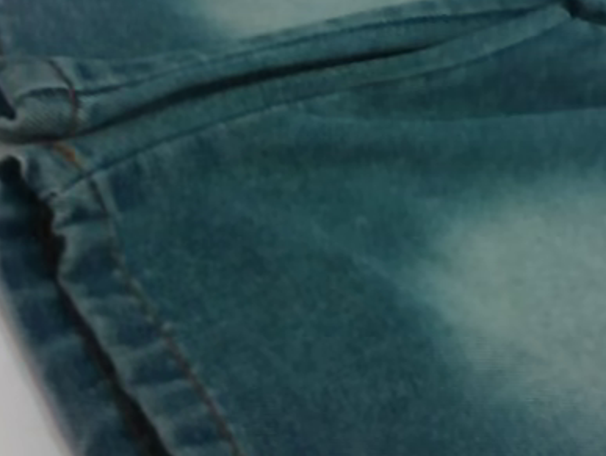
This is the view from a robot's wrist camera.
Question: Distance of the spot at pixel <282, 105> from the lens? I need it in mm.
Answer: 277

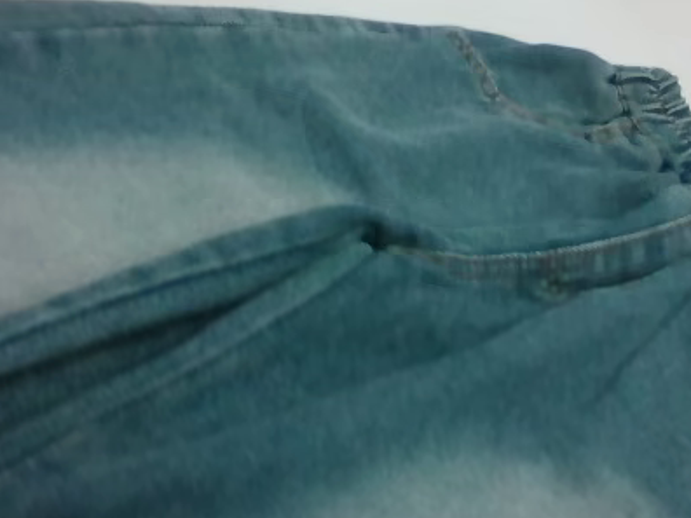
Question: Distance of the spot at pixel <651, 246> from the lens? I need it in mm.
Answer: 431

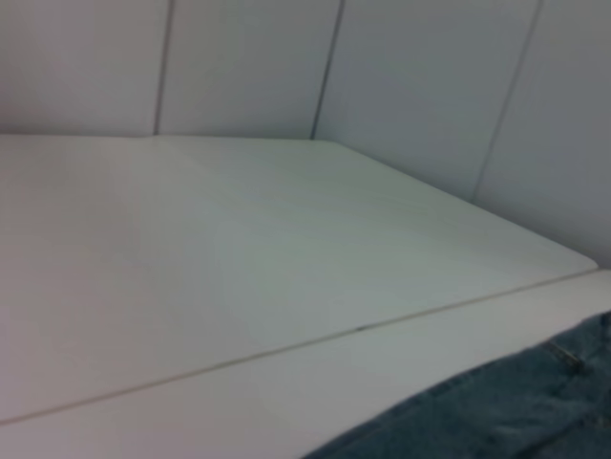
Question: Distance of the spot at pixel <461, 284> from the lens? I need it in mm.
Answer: 634

